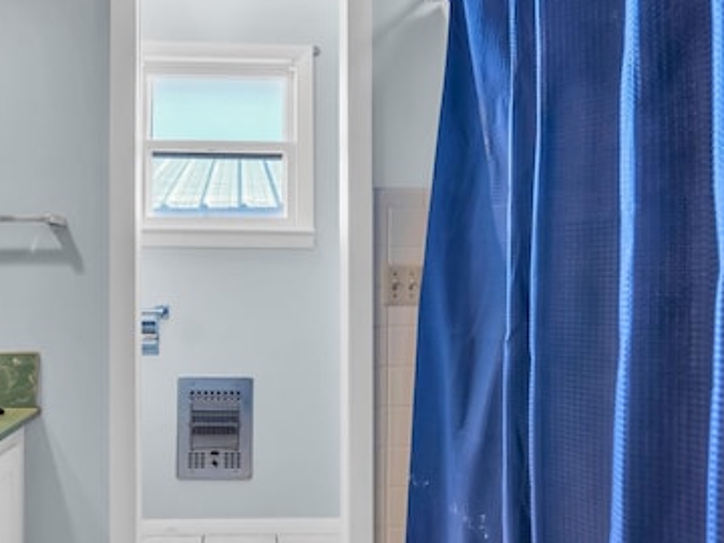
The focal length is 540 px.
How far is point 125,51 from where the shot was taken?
1.46 m

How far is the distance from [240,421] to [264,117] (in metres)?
1.40

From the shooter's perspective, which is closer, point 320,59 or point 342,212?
point 342,212

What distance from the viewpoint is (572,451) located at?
0.83 m

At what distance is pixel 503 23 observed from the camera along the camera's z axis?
3.65ft

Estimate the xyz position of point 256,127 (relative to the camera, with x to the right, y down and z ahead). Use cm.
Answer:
(-51, -67, 243)

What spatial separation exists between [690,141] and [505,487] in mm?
564

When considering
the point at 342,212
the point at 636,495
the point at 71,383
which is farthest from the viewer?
the point at 342,212

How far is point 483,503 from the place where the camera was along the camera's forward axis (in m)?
1.19

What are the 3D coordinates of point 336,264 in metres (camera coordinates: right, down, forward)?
(-0.14, -0.03, 2.46)

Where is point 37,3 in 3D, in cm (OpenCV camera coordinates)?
(-95, -79, 142)

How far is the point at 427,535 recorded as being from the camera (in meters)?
1.39

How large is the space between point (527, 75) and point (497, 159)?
8.6 inches

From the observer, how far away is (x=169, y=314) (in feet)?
7.56

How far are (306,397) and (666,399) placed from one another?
1.91 meters

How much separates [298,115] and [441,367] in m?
1.50

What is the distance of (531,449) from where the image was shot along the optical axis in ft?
2.75

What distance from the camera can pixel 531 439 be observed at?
2.75ft

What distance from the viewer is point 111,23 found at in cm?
146

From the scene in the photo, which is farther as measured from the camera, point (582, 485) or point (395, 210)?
point (395, 210)

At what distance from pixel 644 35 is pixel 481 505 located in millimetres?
920

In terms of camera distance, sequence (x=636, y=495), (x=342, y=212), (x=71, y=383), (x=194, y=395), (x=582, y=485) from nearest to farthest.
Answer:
(x=636, y=495) → (x=582, y=485) → (x=71, y=383) → (x=342, y=212) → (x=194, y=395)

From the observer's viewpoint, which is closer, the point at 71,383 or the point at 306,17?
the point at 71,383
